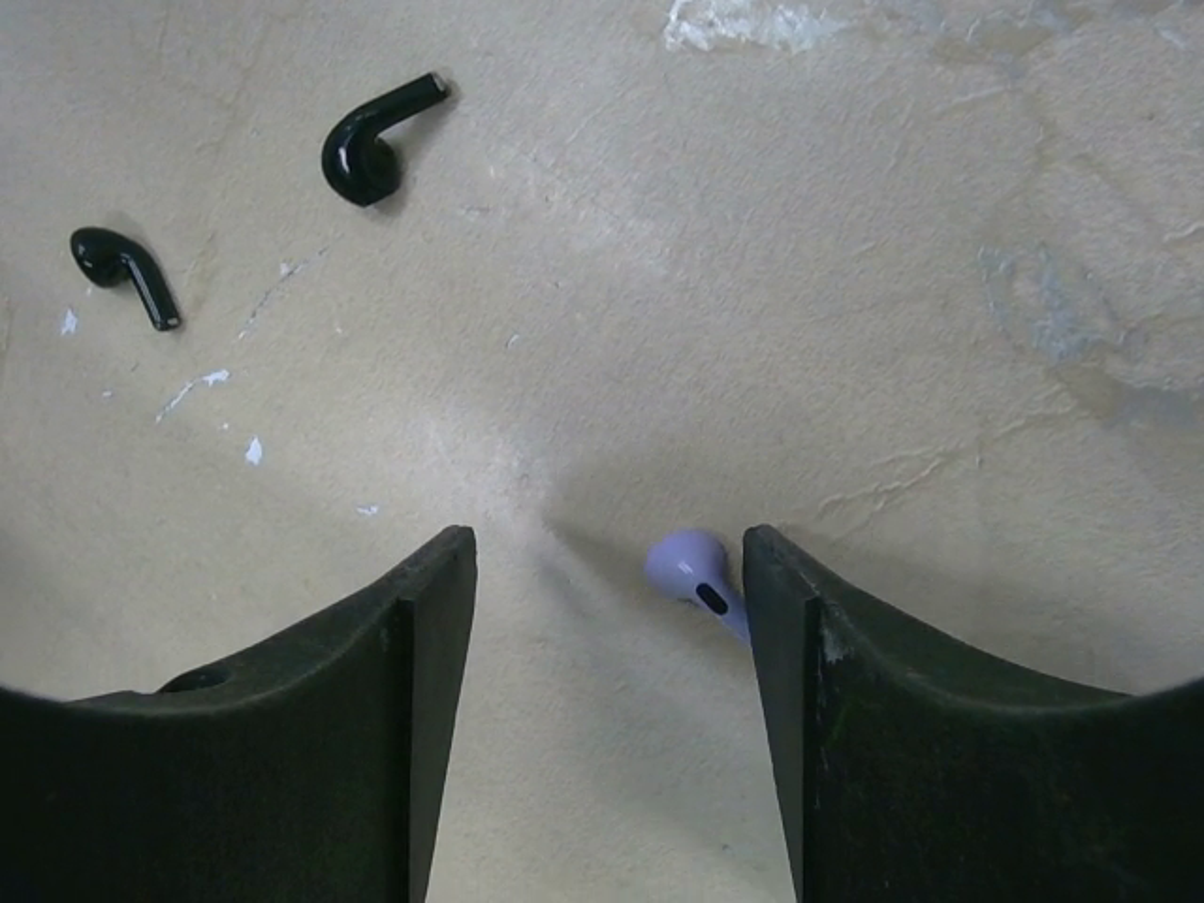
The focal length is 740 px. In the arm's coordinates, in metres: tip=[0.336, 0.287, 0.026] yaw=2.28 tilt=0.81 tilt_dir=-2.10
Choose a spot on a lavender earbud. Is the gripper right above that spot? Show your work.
Lavender earbud: pixel (693, 570)
Going straight down, the gripper lands at: (628, 526)
Gap right in the image: about 0.016 m
Gap up in the image: about -0.008 m
Image right, in the arm's axes = (cos(yaw), sin(yaw)) = (cos(2.28), sin(2.28)) = (-0.651, 0.759)
Image up, in the arm's axes = (-sin(yaw), cos(yaw)) = (-0.759, -0.651)
Move = gap right * image right + gap up * image up = 0.016 * (-0.651, 0.759) + (-0.008) * (-0.759, -0.651) = (-0.004, 0.017) m
Target = tip + move = (0.336, 0.287) + (-0.004, 0.017) = (0.332, 0.304) m
Distance to move = sqrt((-0.004)^2 + 0.017^2) = 0.017 m
Lined up (within 0.02 m)? 0.017 < 0.02, so yes
